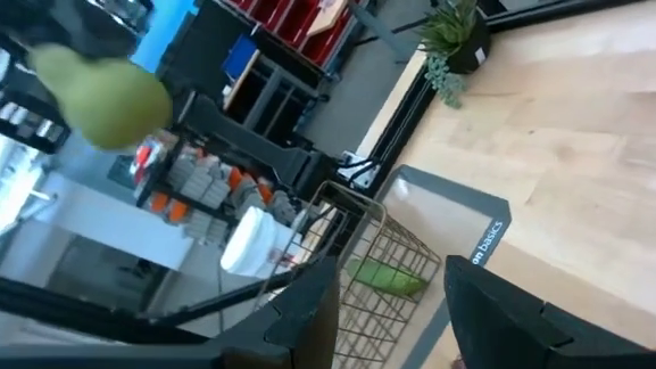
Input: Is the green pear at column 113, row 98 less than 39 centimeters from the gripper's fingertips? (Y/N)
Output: Y
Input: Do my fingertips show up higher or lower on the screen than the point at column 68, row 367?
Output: higher
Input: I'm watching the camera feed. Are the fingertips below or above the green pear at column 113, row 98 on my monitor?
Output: below
